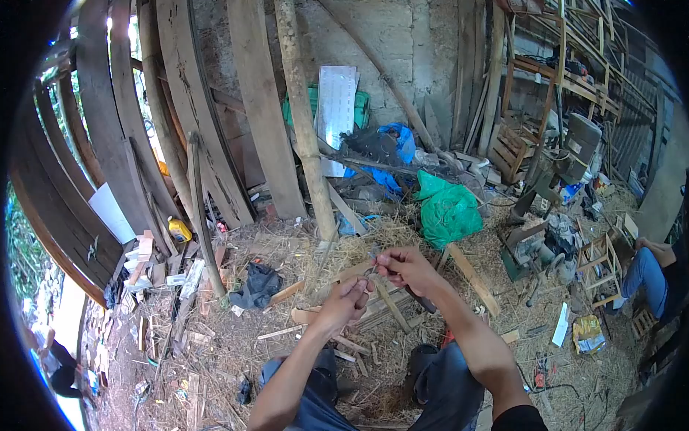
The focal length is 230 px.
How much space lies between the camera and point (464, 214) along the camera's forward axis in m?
0.944

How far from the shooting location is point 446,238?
93.9 centimetres

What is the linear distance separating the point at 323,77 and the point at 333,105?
0.187 metres

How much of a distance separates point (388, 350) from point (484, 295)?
45.5cm

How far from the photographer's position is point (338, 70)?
1.127 m

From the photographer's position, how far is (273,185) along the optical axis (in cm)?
114.2

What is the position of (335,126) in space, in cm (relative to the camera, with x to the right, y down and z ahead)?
(-5.5, -51.2, 124.2)

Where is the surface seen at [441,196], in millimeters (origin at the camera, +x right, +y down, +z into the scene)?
(446, -90, 978)

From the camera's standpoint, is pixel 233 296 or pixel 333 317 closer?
pixel 333 317

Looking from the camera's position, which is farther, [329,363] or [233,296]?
[233,296]

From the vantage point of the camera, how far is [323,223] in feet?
3.319

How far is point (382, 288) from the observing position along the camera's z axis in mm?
681

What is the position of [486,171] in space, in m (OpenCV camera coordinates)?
(0.965, -0.309, 1.318)

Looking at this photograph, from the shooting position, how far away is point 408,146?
1.266m

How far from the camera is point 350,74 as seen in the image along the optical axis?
1.138m

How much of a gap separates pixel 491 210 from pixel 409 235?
525mm

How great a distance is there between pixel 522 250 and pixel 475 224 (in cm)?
25.6

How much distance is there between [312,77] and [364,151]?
60.9 cm

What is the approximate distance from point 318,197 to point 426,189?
1.612 feet

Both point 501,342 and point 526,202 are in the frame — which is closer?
point 501,342

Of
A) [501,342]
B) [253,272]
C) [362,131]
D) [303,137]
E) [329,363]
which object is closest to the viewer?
[501,342]

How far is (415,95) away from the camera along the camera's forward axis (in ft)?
4.398

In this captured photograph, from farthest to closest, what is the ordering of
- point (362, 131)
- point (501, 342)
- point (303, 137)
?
point (362, 131)
point (303, 137)
point (501, 342)
